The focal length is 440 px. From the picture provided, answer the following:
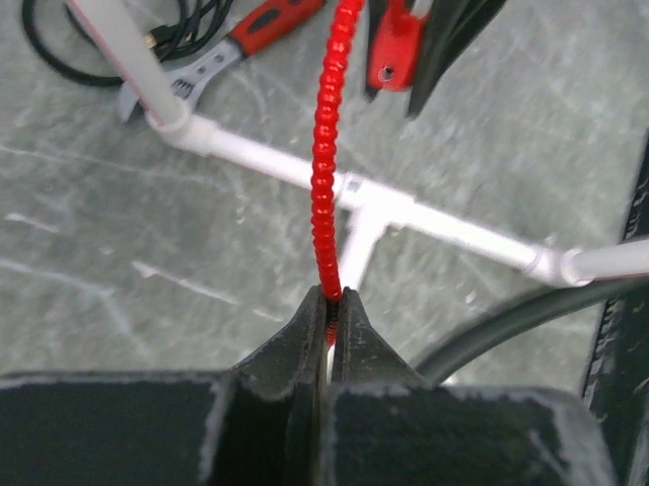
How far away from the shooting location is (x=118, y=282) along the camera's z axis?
1.283 feet

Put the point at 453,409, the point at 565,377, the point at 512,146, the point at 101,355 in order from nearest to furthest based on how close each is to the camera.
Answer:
the point at 453,409, the point at 101,355, the point at 565,377, the point at 512,146

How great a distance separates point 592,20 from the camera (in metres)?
0.48

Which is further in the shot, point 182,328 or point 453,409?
point 182,328

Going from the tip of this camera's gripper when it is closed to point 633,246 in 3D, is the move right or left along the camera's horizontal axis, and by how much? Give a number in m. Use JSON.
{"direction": "right", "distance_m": 0.215}

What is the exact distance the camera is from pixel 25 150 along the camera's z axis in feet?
1.33

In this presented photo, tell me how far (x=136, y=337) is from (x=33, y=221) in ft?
0.45

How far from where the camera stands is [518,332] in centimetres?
38.8

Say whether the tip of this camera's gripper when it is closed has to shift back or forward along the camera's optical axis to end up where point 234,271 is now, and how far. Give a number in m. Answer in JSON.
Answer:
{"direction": "forward", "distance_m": 0.251}

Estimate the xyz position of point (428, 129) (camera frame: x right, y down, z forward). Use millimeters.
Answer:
(106, -116, 439)

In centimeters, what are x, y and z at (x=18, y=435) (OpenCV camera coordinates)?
(-2.2, 1.4, 3.3)

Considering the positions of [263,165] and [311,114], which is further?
[311,114]

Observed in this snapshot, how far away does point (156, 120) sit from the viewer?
36.4cm

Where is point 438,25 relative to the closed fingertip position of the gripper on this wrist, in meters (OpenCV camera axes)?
(0.046, -0.115, 0.041)

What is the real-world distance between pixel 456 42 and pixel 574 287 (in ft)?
0.94

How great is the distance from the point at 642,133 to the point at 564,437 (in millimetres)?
560

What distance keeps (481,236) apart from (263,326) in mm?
214

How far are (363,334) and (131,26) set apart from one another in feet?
0.82

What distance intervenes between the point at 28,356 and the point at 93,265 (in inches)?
3.47

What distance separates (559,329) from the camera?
412 millimetres

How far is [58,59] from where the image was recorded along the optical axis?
421mm

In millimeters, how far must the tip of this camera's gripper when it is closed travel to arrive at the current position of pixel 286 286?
255

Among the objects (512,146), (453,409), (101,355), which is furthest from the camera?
(512,146)

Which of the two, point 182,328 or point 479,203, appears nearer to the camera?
point 182,328

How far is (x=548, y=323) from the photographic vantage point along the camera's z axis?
412 millimetres

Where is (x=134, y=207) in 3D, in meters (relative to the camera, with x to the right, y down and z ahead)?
(-0.169, -0.032, 0.404)

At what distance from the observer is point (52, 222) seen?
15.60 inches
